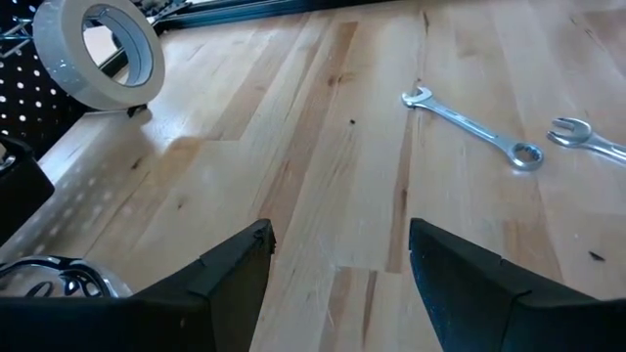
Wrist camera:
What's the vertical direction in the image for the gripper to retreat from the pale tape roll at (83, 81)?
down

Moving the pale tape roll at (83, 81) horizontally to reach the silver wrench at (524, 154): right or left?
right

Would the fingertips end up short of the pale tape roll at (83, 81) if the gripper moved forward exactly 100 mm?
yes

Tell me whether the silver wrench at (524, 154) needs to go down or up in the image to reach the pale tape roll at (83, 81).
up

